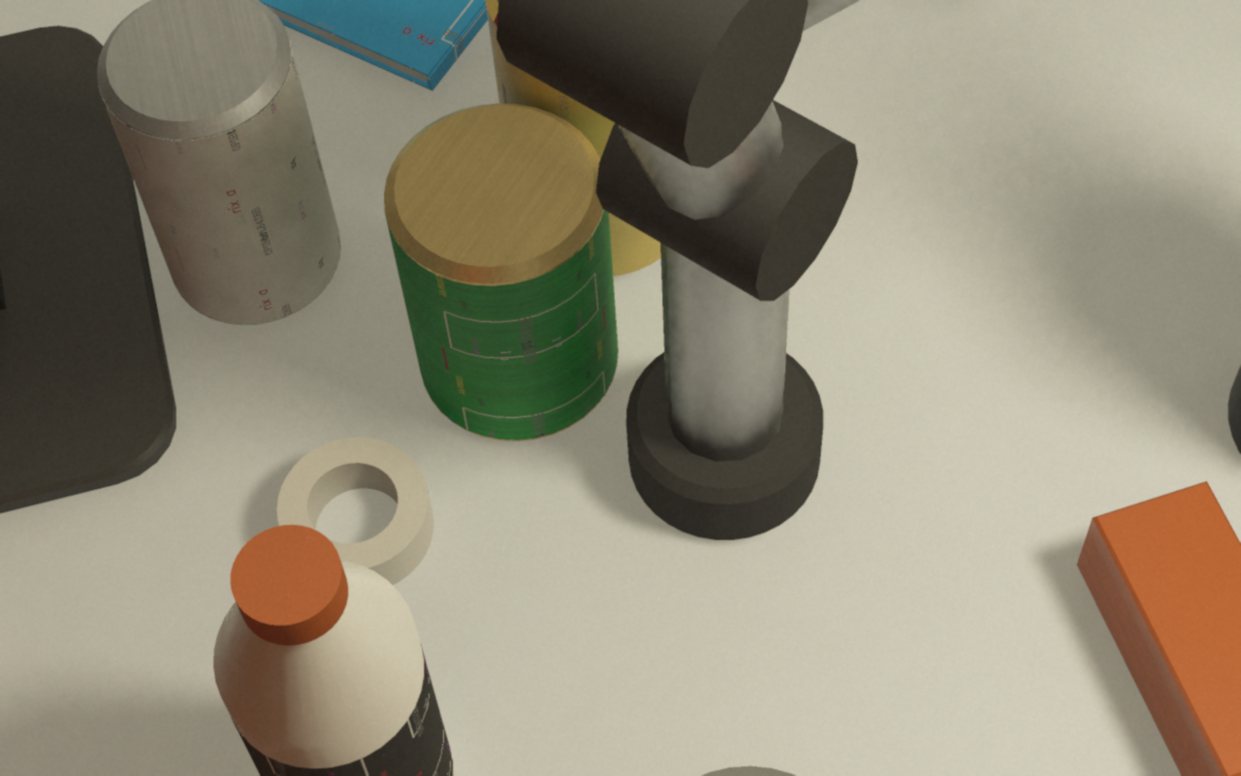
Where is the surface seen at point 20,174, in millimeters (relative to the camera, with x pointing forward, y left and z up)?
(836, 236, 84)

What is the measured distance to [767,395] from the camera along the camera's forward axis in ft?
2.300

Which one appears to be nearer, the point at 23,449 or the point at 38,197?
the point at 23,449

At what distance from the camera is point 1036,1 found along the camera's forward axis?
876 millimetres

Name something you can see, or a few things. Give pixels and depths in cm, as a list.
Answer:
- can (223,155): 71.6 cm

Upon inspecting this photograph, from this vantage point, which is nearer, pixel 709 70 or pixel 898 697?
pixel 709 70

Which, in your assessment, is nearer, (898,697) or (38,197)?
(898,697)

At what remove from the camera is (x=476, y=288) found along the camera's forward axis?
0.688m

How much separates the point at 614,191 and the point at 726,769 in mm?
168

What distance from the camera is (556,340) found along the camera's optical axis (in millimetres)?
723

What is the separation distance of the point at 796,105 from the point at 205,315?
24.8cm

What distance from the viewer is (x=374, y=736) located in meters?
0.606

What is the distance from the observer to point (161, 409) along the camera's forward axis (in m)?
0.778

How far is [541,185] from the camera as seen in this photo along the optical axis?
700 millimetres

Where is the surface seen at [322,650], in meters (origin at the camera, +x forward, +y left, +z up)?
(0.581, 0.081, -0.072)

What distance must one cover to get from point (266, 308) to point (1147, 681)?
34.4 centimetres

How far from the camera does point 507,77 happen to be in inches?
28.64

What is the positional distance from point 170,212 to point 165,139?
46mm
